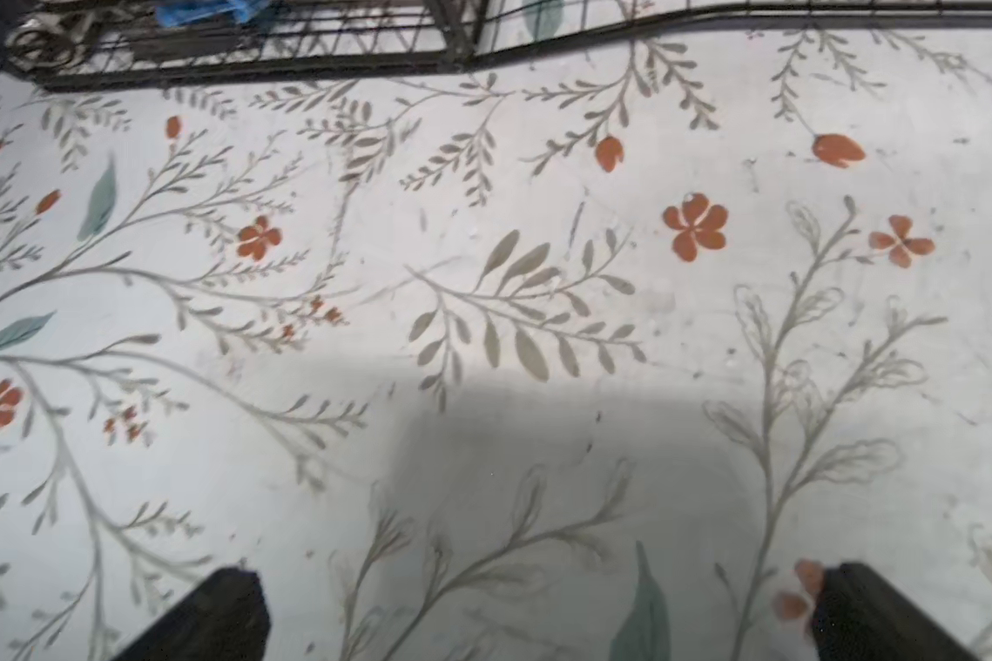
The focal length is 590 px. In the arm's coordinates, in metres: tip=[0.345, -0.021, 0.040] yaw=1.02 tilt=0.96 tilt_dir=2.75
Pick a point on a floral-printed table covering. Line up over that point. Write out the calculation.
Floral-printed table covering: pixel (559, 347)
Going straight down, the gripper lands at: (566, 589)
Offset right in the image: about 0.000 m
Offset up in the image: about 0.049 m
Image right, in the arm's axes = (cos(yaw), sin(yaw)) = (cos(1.02), sin(1.02)) = (0.523, 0.852)
Image up, in the arm's axes = (-sin(yaw), cos(yaw)) = (-0.852, 0.523)
Move = offset right * image right + offset up * image up = 0.000 * (0.523, 0.852) + 0.049 * (-0.852, 0.523) = (-0.042, 0.026) m
Goal = tip + move = (0.345, -0.021) + (-0.042, 0.026) = (0.303, 0.005) m
Length of the move = sqrt((-0.042)^2 + 0.026^2) = 0.049 m
Lined up already (within 0.02 m)? 0.049 >= 0.02, so no
